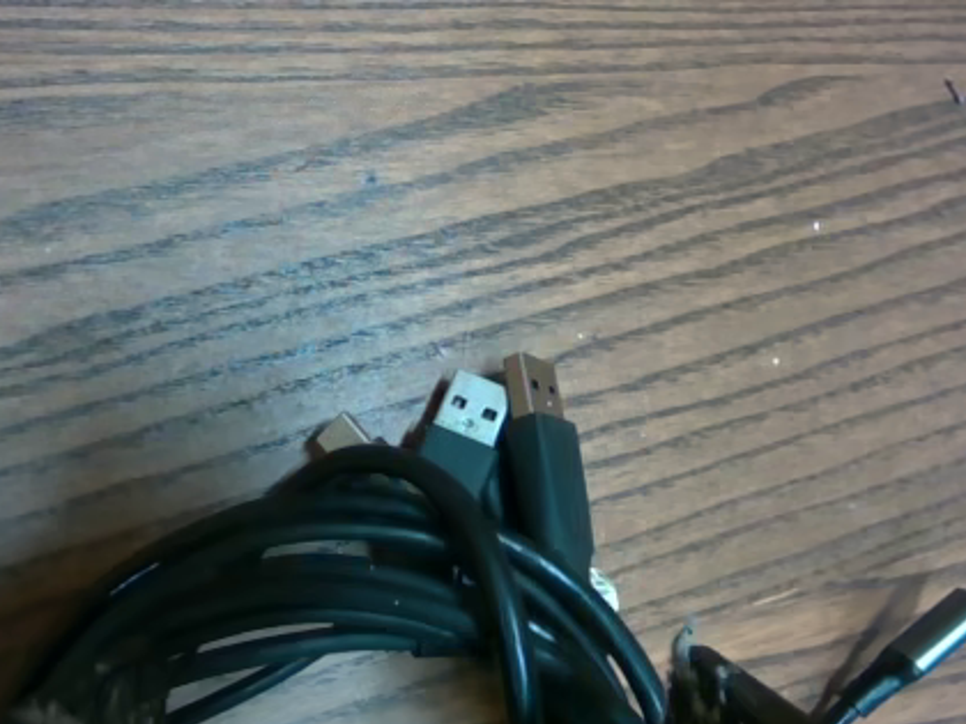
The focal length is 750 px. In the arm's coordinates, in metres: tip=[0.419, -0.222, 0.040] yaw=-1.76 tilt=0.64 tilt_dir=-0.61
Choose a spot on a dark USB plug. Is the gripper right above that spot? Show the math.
Dark USB plug: pixel (550, 490)
Spot straight below the gripper: (384, 649)
Offset right in the image: about 0.030 m
Offset up in the image: about 0.024 m
Image right, in the arm's axes = (cos(yaw), sin(yaw)) = (cos(-1.76), sin(-1.76)) = (-0.188, -0.982)
Image up, in the arm's axes = (-sin(yaw), cos(yaw)) = (0.982, -0.188)
Move = offset right * image right + offset up * image up = 0.030 * (-0.188, -0.982) + 0.024 * (0.982, -0.188) = (0.018, -0.034) m
New position = tip + move = (0.419, -0.222) + (0.018, -0.034) = (0.437, -0.256) m
Distance to move = sqrt(0.018^2 + (-0.034)^2) = 0.038 m
Lined up (within 0.02 m)? 0.038 >= 0.02, so no
